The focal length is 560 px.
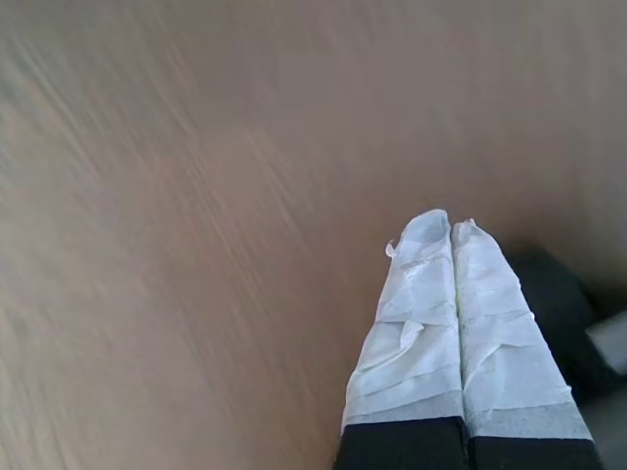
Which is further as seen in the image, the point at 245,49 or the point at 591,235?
the point at 591,235

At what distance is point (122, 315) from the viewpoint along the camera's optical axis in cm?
47.2

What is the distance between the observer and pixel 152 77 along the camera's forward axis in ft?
1.403

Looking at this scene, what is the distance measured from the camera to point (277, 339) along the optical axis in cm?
51.5

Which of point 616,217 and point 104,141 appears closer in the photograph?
point 104,141

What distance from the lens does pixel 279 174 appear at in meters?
0.472

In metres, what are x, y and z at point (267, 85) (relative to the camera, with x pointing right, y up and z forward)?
(-0.035, 0.117, 0.448)

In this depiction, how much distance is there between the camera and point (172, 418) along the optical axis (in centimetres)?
50.9

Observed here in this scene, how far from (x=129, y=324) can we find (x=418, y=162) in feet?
0.929

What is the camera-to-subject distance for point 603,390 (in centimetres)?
37.0

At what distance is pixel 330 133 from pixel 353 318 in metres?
0.176

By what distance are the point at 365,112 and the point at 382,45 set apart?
5.6cm

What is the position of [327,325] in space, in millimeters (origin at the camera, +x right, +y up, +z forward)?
(14, -86, 525)

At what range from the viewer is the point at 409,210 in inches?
20.11

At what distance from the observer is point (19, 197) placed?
0.429 m

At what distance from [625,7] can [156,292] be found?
50.4cm

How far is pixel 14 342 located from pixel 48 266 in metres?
0.068

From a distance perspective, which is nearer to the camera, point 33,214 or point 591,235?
point 33,214

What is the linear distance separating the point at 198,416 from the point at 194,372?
46mm

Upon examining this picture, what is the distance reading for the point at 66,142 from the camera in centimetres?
42.6

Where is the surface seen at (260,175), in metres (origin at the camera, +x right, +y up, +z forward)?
(-0.042, 0.048, 0.468)
